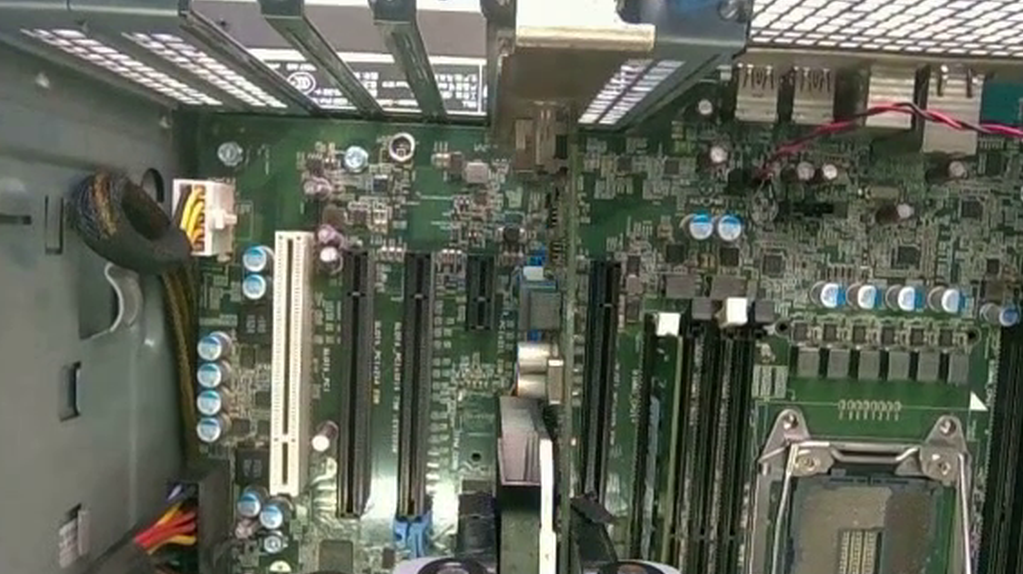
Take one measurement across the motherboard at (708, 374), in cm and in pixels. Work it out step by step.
Physical size ≈ 27.0 cm
Edges: (201, 343), (996, 392)
Size in the image = sqrt((996 - 201)^2 + (392 - 343)^2) = 797 px
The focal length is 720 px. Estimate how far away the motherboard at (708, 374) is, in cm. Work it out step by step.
Depth = focal length * physical size / size in the image = 720 * 27.0 / 797 = 24.4 cm
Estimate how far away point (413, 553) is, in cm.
24.2
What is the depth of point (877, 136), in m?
0.22
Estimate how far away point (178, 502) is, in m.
0.22
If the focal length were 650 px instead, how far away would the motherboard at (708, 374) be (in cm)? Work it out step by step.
Depth = focal length * physical size / size in the image = 650 * 27.0 / 797 = 22.0 cm
